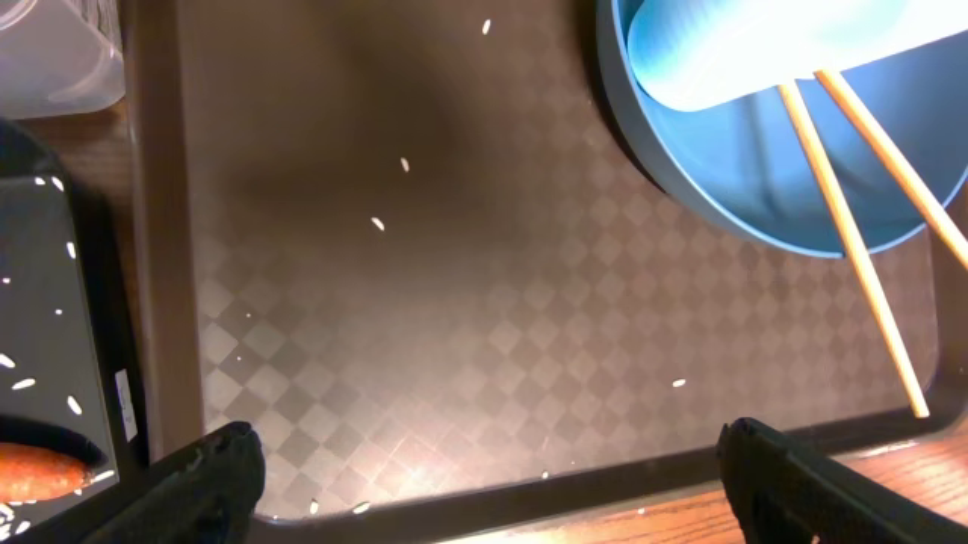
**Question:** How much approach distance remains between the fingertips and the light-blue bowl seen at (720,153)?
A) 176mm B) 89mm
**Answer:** A

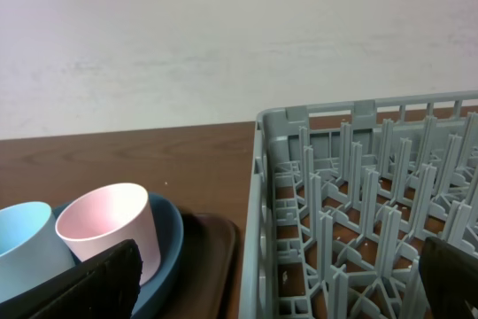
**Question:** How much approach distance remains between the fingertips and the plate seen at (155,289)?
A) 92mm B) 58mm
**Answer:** A

